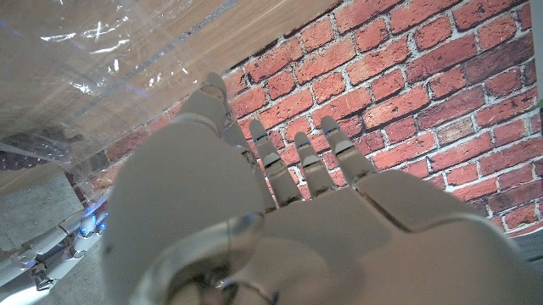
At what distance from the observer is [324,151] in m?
0.62

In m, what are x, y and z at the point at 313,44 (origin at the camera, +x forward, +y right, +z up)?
(0.556, 0.136, 0.305)

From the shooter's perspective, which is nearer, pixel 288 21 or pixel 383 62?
pixel 288 21

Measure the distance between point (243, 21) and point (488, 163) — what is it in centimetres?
81.2

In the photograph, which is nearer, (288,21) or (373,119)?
(288,21)

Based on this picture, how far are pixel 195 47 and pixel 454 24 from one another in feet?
2.22

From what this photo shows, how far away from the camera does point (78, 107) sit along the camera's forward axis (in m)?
0.37

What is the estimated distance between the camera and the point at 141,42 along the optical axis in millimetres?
293

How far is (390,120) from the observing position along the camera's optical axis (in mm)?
581

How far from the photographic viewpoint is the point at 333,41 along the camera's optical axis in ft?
1.81

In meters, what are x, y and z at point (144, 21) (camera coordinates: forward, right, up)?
(0.260, -0.169, 0.172)

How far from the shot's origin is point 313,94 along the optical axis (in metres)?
0.58

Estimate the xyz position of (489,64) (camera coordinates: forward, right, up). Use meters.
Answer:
(0.525, 0.617, 0.236)

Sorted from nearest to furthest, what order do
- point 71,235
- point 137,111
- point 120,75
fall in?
point 71,235 → point 120,75 → point 137,111

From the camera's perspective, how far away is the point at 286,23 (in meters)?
0.49

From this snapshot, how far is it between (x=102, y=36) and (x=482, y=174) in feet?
3.23

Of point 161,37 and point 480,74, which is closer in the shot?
point 161,37

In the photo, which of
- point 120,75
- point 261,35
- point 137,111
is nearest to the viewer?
point 120,75

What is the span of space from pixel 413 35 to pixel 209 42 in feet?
1.82

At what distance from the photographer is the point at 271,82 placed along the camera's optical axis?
58.9 cm

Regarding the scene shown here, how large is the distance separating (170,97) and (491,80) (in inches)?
36.62

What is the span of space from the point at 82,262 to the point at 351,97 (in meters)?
1.17

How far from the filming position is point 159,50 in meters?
0.33
